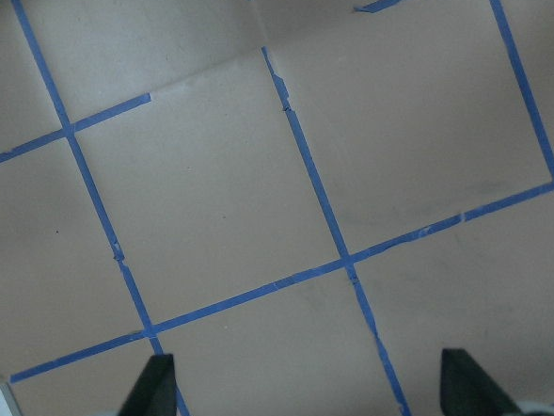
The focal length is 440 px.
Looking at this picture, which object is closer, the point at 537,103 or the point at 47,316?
the point at 537,103

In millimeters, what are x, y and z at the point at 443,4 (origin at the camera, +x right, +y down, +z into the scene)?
(175, -214, 459)

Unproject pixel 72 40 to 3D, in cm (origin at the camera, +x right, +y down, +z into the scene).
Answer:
(-22.8, -18.8, 48.5)

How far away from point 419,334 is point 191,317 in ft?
0.849

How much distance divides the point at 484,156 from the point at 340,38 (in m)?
0.200

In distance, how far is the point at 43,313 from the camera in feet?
1.687

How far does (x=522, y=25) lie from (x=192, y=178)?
38.7 centimetres

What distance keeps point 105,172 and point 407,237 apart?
346 millimetres

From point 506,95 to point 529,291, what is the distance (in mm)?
213

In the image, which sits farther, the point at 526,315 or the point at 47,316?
the point at 47,316

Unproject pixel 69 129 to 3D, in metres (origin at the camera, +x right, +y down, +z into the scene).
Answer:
(-0.236, -0.089, 0.494)

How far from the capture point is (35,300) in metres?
0.513

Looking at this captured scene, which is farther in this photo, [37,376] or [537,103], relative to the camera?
[37,376]

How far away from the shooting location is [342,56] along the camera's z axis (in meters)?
0.469

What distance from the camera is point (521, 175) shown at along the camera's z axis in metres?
0.469

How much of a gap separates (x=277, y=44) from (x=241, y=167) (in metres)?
0.138

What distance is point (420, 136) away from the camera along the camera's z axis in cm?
47.2

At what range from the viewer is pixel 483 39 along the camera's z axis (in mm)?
459

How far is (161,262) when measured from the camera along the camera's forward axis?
50.1 cm

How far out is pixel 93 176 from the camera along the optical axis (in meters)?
0.497

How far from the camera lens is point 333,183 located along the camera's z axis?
48.2cm
